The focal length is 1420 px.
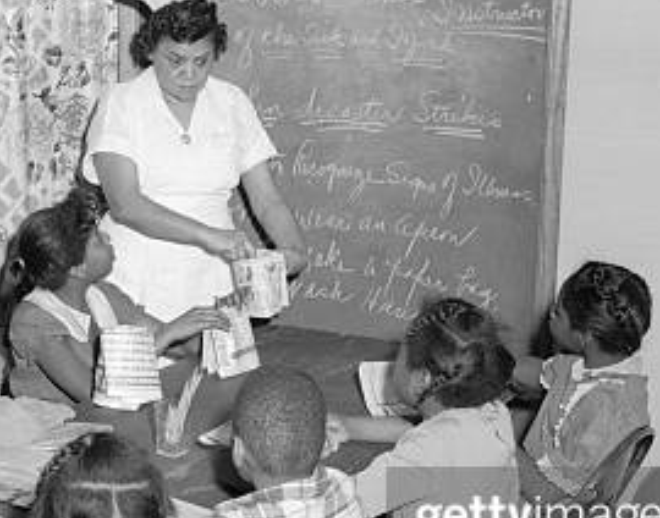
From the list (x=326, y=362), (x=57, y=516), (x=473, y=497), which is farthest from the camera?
(x=326, y=362)

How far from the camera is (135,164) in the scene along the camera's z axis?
3.74 metres

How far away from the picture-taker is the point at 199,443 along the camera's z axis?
9.80 ft

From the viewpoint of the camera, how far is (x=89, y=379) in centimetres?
329

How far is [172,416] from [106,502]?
101 cm

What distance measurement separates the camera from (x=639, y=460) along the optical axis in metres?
2.91

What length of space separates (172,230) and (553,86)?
1108 mm

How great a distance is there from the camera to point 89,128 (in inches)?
151

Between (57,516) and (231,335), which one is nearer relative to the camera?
(57,516)

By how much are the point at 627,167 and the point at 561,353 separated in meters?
0.56

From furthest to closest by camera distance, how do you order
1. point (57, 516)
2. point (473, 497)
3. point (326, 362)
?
point (326, 362)
point (473, 497)
point (57, 516)

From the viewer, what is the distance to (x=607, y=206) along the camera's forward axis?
13.0ft

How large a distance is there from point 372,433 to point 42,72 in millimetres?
1423

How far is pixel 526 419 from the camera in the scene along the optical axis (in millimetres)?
3797

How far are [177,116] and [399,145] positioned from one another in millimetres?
641

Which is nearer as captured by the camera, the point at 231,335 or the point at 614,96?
the point at 231,335

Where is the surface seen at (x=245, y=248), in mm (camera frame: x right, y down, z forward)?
(-207, -27, 3492)

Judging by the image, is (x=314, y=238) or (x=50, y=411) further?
(x=314, y=238)

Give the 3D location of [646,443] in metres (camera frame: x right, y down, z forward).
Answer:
(0.64, 0.37, 2.88)

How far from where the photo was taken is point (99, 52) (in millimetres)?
3848

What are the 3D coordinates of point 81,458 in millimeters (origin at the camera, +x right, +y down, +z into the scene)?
(-357, 287, 2021)

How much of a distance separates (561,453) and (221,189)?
1.20 metres

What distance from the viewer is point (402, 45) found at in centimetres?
397
